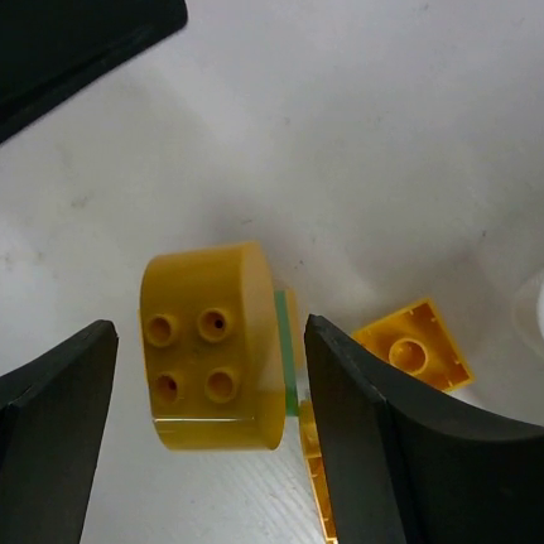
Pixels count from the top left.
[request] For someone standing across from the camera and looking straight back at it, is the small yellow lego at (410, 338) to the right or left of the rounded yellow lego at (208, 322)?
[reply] left
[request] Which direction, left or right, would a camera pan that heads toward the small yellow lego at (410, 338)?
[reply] right
